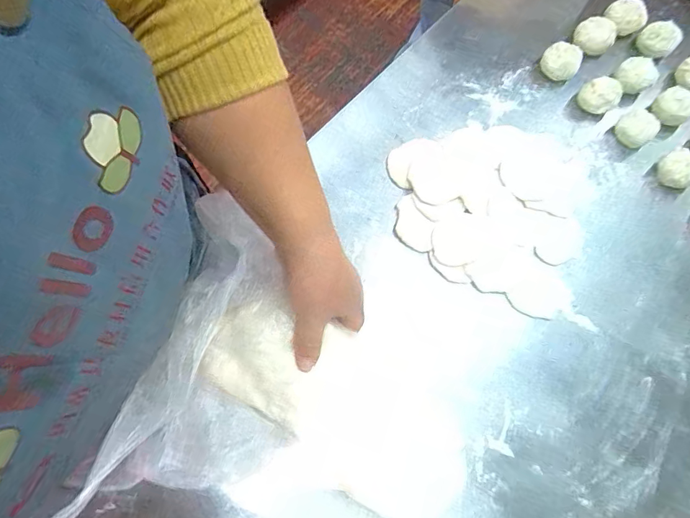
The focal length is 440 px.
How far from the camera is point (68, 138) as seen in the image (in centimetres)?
17.0

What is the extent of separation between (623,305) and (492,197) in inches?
6.54

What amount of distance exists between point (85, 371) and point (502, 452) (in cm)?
35.4

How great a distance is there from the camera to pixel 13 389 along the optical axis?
0.576 ft

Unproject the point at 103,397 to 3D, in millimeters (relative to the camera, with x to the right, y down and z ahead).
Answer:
(-135, 78, 248)

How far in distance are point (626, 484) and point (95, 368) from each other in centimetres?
44.6

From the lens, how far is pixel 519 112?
0.49 m

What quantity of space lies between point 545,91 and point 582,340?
276 millimetres

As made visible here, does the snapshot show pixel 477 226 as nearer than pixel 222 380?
No

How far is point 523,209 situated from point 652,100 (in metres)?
0.20

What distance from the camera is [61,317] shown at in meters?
0.18

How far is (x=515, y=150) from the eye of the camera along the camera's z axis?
0.47 metres

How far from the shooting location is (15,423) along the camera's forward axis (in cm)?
18.1

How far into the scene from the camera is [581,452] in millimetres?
406

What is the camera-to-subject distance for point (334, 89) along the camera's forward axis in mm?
1443

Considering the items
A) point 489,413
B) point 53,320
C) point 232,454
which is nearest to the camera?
point 53,320

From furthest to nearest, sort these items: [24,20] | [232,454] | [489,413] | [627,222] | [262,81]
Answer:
1. [627,222]
2. [489,413]
3. [232,454]
4. [262,81]
5. [24,20]

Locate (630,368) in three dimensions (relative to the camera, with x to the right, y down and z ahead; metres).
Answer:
(0.275, 0.105, 0.425)

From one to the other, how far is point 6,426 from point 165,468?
0.688 ft

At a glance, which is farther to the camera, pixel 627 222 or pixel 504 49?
pixel 504 49

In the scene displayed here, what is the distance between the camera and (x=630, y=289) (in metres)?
0.44

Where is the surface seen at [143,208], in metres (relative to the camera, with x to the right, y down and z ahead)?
(-0.102, -0.026, 0.224)
